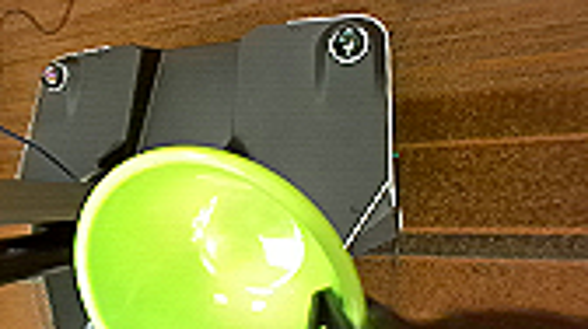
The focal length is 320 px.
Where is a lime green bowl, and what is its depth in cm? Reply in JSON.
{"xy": [211, 250], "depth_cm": 15.5}
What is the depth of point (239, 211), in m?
0.152
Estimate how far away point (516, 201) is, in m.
0.619
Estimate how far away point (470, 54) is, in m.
0.660
